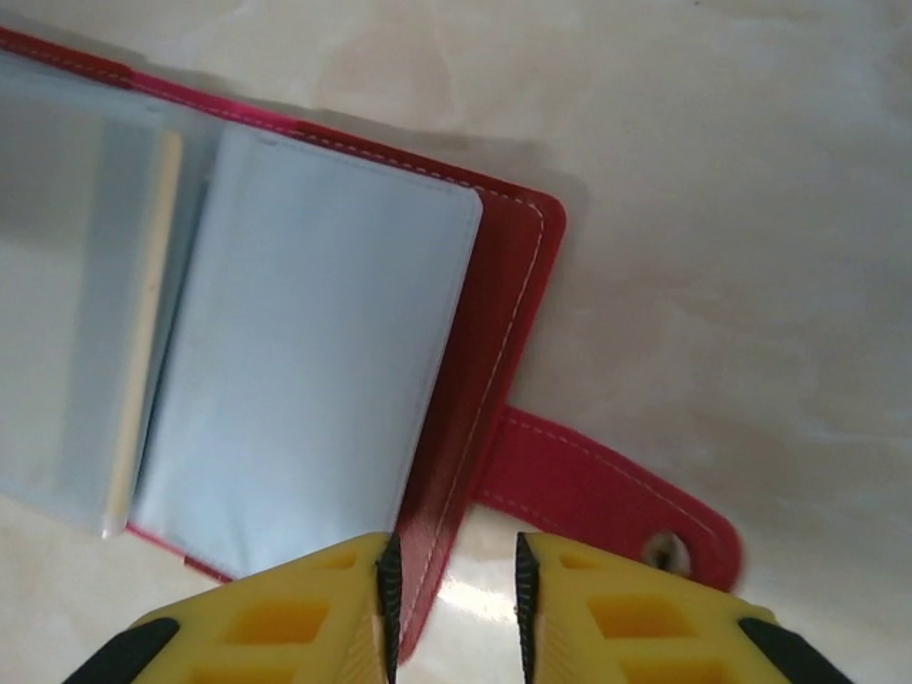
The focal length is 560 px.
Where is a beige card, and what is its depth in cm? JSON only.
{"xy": [143, 328], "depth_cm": 12.0}
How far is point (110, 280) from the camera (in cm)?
12.0
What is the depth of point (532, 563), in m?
0.082
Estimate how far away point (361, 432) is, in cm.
11.3
